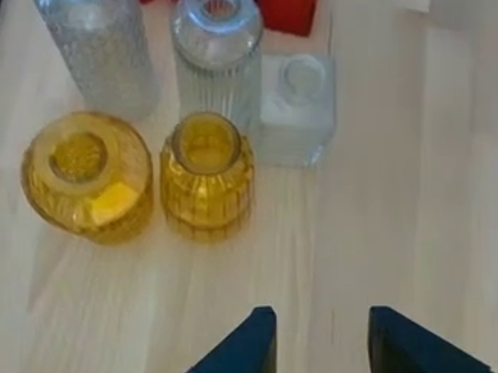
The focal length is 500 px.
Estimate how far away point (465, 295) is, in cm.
42.7
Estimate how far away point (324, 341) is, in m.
0.402
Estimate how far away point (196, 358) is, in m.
0.338
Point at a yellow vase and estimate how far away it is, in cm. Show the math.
Position in the image: (84, 158)
Edges: (22, 178), (150, 178)
Size in pixels = 150 − 22 = 128 px
True size ≈ 6.7 cm
Distance = focal length × true size / size in pixels = 500 × 6.7 / 128 = 26.2 cm
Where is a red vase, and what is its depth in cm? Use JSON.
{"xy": [292, 14], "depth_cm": 38.6}
